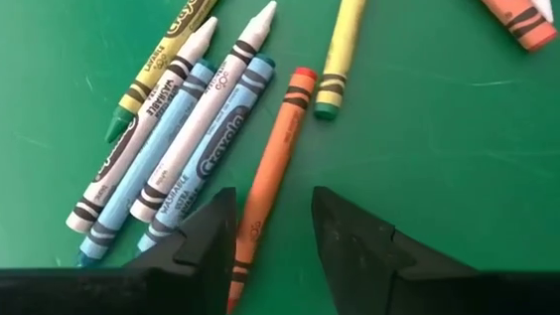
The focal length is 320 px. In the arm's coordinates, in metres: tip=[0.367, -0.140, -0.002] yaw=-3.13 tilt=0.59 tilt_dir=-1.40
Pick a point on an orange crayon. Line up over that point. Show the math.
Orange crayon: pixel (274, 163)
Spot straight below the gripper: (276, 202)
Gap right in the image ≈ -0.001 m
Gap up in the image ≈ 0.013 m
Image right, in the arm's axes = (cos(yaw), sin(yaw)) = (cos(-3.13), sin(-3.13)) = (-1.000, -0.012)
Image up, in the arm's axes = (-sin(yaw), cos(yaw)) = (0.012, -1.000)
Move = gap right × image right + gap up × image up = -0.001 × (-1.000, -0.012) + 0.013 × (0.012, -1.000) = (0.001, -0.013) m
New position = tip + move = (0.367, -0.140) + (0.001, -0.013) = (0.368, -0.153) m
Distance to move = √(0.001² + (-0.013)²) = 0.013 m
Lined up before moving (within 0.02 m)? 0.013 < 0.02, so yes
